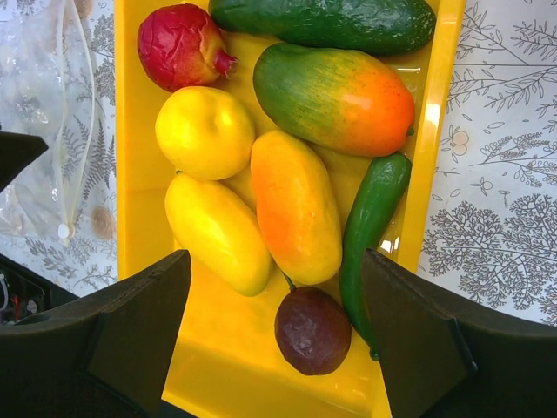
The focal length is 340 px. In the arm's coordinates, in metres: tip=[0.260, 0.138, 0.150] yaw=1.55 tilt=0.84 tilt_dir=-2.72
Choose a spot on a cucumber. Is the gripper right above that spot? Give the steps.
Cucumber: at (381, 28)
Spot straight below the gripper: (338, 223)
Error right in the picture ≈ 0.025 m
Error up in the picture ≈ 0.124 m
Picture right, in the arm's axes = (cos(yaw), sin(yaw)) = (cos(1.55), sin(1.55)) = (0.021, 1.000)
Picture up, in the arm's axes = (-sin(yaw), cos(yaw)) = (-1.000, 0.021)
Move = error right × picture right + error up × picture up = 0.025 × (0.021, 1.000) + 0.124 × (-1.000, 0.021) = (-0.123, 0.028) m
New position = tip + move = (0.260, 0.138) + (-0.123, 0.028) = (0.137, 0.166) m
Distance to move = √((-0.123)² + 0.028²) = 0.126 m
Lined up (within 0.02 m)? 0.126 ≥ 0.02, so no
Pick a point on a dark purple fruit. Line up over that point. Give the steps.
Dark purple fruit: at (312, 324)
Spot straight below the gripper: (338, 223)
Error right in the picture ≈ -0.014 m
Error up in the picture ≈ -0.073 m
Picture right, in the arm's axes = (cos(yaw), sin(yaw)) = (cos(1.55), sin(1.55)) = (0.021, 1.000)
Picture up, in the arm's axes = (-sin(yaw), cos(yaw)) = (-1.000, 0.021)
Move = error right × picture right + error up × picture up = -0.014 × (0.021, 1.000) + (-0.073) × (-1.000, 0.021) = (0.073, -0.016) m
New position = tip + move = (0.260, 0.138) + (0.073, -0.016) = (0.333, 0.122) m
Distance to move = √(0.073² + (-0.016)²) = 0.075 m
Already lined up (within 0.02 m)? 0.075 ≥ 0.02, so no
